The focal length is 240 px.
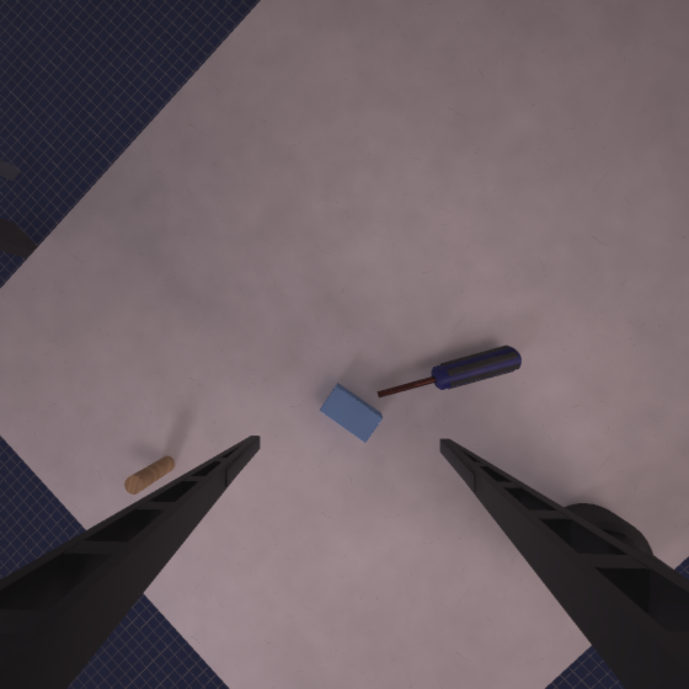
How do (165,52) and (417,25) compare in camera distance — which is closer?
(417,25)

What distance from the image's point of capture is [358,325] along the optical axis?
0.826 feet

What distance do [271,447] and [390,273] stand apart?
22.3 cm

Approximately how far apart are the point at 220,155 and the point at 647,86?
440mm

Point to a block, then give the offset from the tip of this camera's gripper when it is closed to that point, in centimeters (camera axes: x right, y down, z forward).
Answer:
(351,412), offset (0.4, 1.2, 10.1)

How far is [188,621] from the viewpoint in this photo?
0.850ft

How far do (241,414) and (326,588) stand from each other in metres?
0.204

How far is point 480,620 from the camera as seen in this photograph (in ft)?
0.796

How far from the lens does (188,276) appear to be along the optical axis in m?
0.262

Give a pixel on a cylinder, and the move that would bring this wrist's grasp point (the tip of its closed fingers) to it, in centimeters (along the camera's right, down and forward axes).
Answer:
(149, 475), offset (-19.0, 7.2, 10.0)

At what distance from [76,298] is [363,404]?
0.340 m

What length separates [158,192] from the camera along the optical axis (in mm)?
265

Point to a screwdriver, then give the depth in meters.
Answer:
(466, 370), 0.221 meters

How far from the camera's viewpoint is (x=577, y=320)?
0.240 m

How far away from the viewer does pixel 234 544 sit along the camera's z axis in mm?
257

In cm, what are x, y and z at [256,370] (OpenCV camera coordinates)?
(-9.5, 2.8, 25.7)

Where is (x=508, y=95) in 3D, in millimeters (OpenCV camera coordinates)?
(168, -255, 245)

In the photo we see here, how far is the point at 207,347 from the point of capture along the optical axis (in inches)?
10.26

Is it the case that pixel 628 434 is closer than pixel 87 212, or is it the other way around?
pixel 628 434

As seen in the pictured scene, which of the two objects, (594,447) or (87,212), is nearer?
(594,447)
